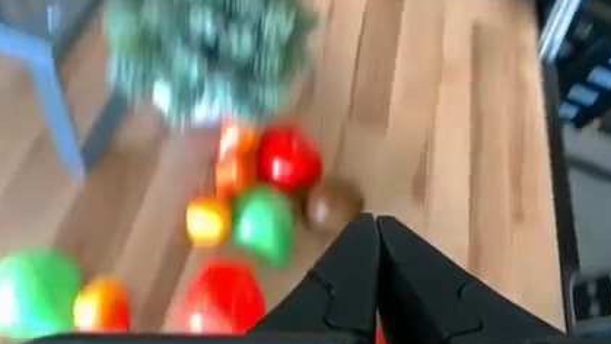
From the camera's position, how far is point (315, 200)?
0.36 meters

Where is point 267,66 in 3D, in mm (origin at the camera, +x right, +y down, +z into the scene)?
(-23, -66, 295)

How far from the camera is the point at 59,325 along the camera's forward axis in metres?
0.29

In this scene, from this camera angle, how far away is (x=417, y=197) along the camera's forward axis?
413 mm

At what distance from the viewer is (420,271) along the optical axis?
2.99 inches

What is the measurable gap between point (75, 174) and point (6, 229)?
5.5 cm

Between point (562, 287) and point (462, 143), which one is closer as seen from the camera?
point (562, 287)

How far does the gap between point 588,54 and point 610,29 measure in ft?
0.15

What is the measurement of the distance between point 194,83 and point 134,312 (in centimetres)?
15.3

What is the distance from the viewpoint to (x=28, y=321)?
0.922 ft

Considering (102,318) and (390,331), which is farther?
(102,318)

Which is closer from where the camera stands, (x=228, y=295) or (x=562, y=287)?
(x=228, y=295)

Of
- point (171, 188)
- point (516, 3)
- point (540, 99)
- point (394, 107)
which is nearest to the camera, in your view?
point (171, 188)

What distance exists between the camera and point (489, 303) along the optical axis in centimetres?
6.4

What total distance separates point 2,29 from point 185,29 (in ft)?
0.30

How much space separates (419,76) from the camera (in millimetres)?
486

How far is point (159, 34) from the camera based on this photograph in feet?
0.93

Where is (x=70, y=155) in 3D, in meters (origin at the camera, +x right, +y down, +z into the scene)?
(-0.156, -0.011, 0.321)

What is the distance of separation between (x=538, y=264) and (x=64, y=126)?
0.39 m

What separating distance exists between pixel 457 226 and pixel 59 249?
1.014 ft

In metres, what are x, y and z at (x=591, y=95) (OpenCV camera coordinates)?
(0.448, -0.120, 0.712)

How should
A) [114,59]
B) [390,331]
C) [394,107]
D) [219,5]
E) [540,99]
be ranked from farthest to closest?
[540,99]
[394,107]
[114,59]
[219,5]
[390,331]

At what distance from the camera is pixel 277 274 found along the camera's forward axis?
0.35 metres
